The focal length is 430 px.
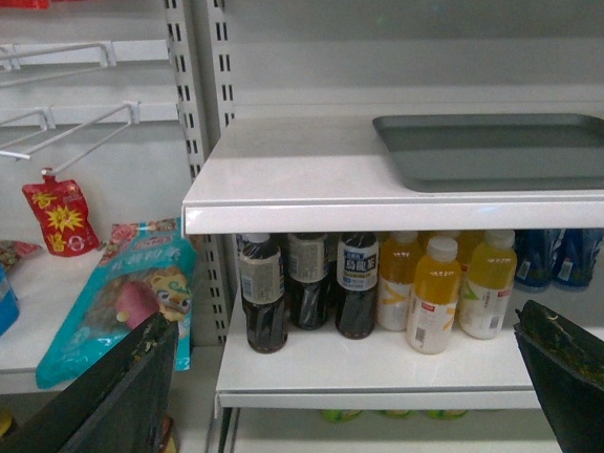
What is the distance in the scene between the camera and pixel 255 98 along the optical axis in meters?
0.752

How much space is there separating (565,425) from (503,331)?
27.09 inches

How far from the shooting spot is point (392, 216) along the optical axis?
455mm

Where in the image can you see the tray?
(507, 149)

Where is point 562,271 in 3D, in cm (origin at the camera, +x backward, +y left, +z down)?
(-77.3, -48.1, 8.3)

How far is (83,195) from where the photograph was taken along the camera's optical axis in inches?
31.80

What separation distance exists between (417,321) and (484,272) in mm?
125

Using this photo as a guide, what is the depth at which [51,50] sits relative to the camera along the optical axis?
0.686 m

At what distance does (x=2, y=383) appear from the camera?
23.16 inches

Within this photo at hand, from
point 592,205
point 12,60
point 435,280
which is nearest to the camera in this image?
point 592,205

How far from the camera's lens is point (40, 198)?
2.562 ft

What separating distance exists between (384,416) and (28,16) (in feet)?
3.142

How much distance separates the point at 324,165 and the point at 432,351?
1.119 feet

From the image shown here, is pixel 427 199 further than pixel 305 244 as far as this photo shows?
No

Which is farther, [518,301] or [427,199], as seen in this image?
[518,301]

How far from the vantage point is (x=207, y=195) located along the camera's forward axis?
481 mm

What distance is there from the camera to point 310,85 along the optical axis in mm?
740

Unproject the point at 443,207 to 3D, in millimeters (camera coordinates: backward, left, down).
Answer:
(-452, -151, -21)
